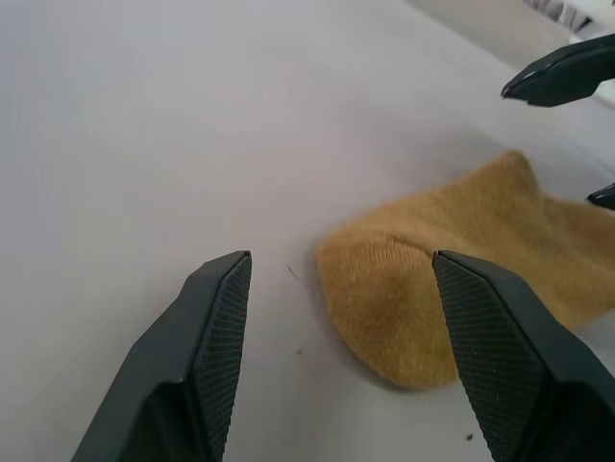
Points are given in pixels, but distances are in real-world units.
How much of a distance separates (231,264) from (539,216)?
15.2 centimetres

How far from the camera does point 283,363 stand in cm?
10.4

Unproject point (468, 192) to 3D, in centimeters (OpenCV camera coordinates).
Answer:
(7.3, -1.9, 17.3)

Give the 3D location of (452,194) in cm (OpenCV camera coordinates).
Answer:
(6.5, -1.8, 17.3)

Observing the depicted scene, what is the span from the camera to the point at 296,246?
0.131 metres

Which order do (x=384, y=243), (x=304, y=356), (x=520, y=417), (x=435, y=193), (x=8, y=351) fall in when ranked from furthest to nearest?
1. (x=435, y=193)
2. (x=384, y=243)
3. (x=304, y=356)
4. (x=8, y=351)
5. (x=520, y=417)

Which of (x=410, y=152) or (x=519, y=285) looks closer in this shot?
(x=519, y=285)

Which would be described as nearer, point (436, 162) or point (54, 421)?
point (54, 421)

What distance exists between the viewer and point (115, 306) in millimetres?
97

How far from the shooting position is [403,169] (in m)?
0.183

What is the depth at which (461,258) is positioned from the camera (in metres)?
0.095

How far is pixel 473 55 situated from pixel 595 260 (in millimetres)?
231

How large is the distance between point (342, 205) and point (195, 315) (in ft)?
0.295

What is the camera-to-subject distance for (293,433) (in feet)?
0.298

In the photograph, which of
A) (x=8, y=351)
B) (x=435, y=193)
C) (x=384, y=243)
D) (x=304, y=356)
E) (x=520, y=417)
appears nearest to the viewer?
(x=520, y=417)

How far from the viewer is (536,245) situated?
17.2 cm

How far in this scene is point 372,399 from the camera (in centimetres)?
10.8

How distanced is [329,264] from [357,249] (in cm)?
1.3

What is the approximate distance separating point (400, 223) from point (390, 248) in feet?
0.060

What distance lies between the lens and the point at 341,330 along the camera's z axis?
0.387 ft

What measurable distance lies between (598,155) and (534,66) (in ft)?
0.509

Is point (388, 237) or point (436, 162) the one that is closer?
point (388, 237)

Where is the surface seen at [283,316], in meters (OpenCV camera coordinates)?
(-0.008, 0.025, 0.114)
